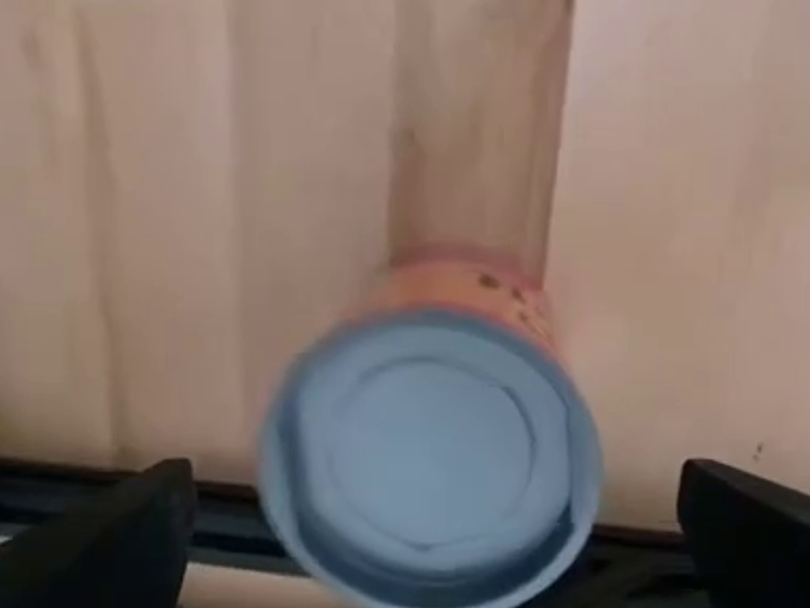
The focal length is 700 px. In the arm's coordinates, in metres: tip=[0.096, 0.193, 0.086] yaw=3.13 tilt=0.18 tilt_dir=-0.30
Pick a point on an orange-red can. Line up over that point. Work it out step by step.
Orange-red can: at (432, 451)
Going straight down, the gripper lands at: (455, 446)
Gap right in the image ≈ -0.004 m
Gap up in the image ≈ -0.001 m
Image right, in the arm's axes = (cos(yaw), sin(yaw)) = (cos(3.13), sin(3.13)) = (-1.000, 0.012)
Image up, in the arm's axes = (-sin(yaw), cos(yaw)) = (-0.012, -1.000)
Move = gap right * image right + gap up * image up = -0.004 * (-1.000, 0.012) + (-0.001) * (-0.012, -1.000) = (0.004, 0.001) m
Goal = tip + move = (0.096, 0.193) + (0.004, 0.001) = (0.100, 0.194) m
Length of the move = sqrt(0.004^2 + 0.001^2) = 0.004 m
Lined up already (within 0.02 m)? 0.004 < 0.02, so yes
